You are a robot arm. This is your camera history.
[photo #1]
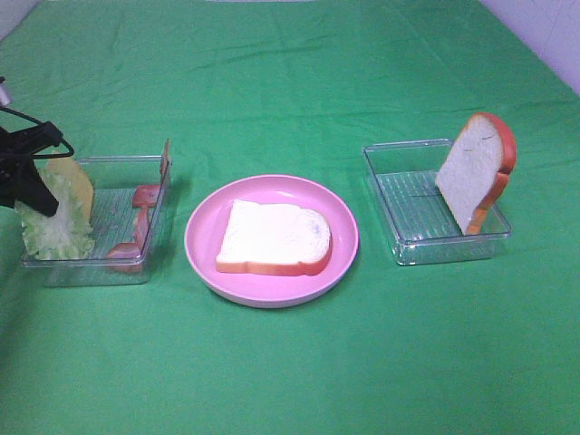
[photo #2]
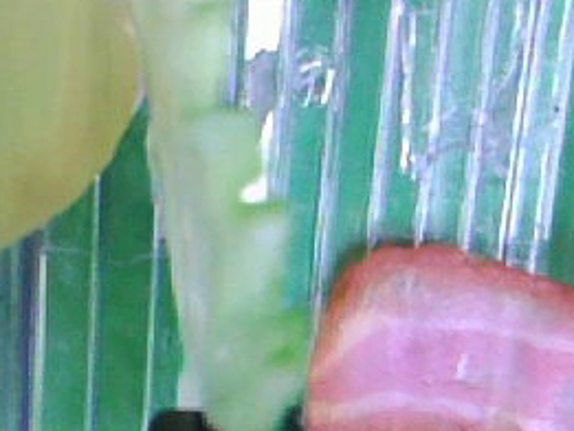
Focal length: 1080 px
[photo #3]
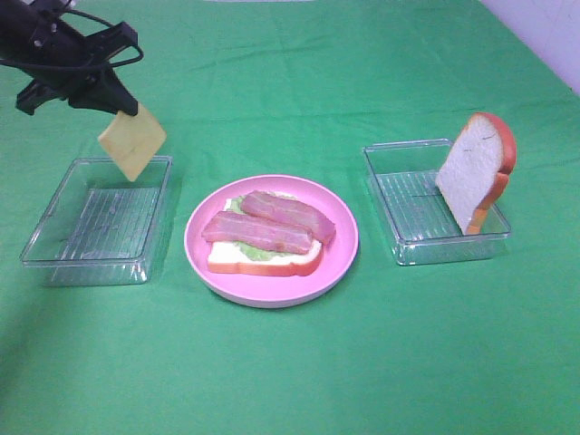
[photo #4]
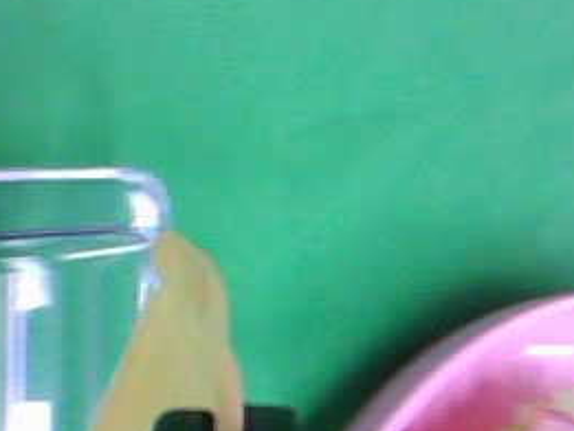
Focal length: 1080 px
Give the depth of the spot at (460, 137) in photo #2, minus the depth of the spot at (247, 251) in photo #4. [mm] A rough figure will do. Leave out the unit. -69
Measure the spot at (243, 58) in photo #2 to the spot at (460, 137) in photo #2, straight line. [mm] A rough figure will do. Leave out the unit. 50
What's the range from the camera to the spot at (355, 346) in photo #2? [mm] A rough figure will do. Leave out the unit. 207
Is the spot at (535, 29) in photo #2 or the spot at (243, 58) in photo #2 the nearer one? spot at (243, 58) in photo #2
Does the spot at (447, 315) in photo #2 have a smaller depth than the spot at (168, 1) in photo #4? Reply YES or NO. YES.
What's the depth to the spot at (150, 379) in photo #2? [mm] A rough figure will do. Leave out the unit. 193
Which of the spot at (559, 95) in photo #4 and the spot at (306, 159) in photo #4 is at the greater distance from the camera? spot at (559, 95) in photo #4
